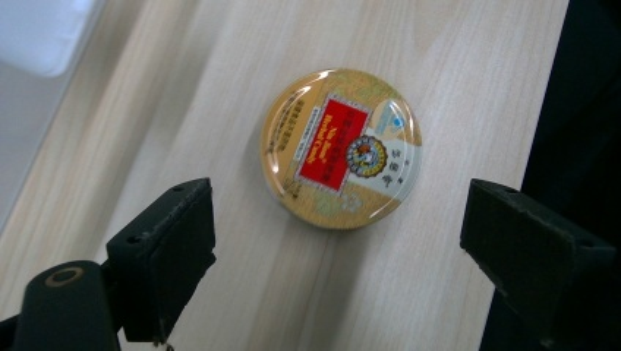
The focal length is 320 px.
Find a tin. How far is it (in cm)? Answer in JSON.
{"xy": [337, 199], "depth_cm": 13.4}
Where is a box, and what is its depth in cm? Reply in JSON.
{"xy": [44, 34], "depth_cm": 10.4}
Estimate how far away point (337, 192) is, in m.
0.13
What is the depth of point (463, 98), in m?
0.17
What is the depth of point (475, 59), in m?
0.17
